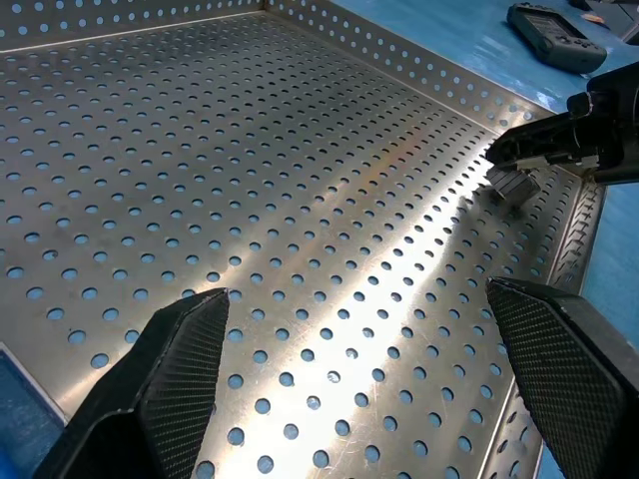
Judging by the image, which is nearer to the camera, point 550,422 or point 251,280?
point 550,422

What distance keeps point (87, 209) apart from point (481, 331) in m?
0.222

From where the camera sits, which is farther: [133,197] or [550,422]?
[133,197]

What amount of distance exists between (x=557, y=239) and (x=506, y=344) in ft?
0.770

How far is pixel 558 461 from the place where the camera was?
0.075 m

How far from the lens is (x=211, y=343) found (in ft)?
0.301

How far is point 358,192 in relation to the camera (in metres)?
0.271

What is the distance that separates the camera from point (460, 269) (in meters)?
0.241

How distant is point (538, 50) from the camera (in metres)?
0.600

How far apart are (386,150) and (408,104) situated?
3.77 inches

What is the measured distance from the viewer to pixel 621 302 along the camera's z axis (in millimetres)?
264

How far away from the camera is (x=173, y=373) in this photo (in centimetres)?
7.1

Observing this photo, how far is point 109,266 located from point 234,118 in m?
0.154

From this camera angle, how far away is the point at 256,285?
19.7 centimetres

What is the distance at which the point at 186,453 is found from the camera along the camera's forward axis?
0.243 feet

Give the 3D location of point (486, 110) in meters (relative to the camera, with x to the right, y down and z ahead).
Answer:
(0.168, -0.134, 0.384)

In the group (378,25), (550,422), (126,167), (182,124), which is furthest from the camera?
(378,25)

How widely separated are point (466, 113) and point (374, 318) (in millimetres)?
286

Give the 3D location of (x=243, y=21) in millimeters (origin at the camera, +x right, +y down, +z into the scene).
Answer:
(-81, -245, 424)

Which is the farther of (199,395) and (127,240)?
(127,240)

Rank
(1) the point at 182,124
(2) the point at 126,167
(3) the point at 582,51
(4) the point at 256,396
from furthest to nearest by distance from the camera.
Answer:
(3) the point at 582,51
(1) the point at 182,124
(2) the point at 126,167
(4) the point at 256,396

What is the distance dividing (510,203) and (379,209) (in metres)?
0.117

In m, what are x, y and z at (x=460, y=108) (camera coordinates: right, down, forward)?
(0.146, -0.139, 0.395)
